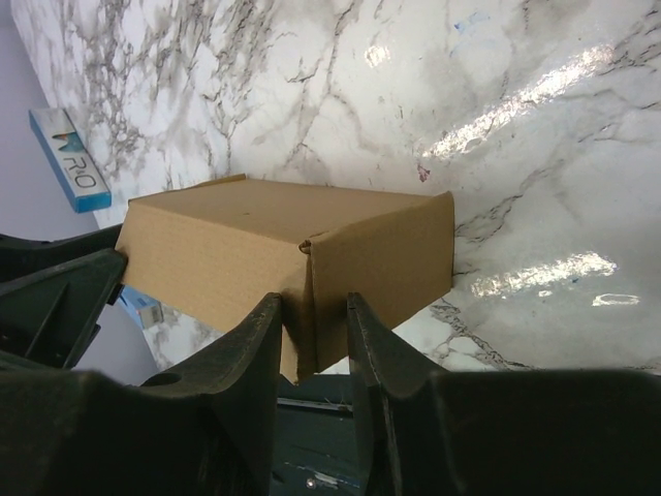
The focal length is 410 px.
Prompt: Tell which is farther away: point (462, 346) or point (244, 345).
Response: point (462, 346)

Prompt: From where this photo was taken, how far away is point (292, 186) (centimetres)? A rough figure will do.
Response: 26

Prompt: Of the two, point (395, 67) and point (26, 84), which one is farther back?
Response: point (26, 84)

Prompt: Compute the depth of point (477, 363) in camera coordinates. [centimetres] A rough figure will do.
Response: 21

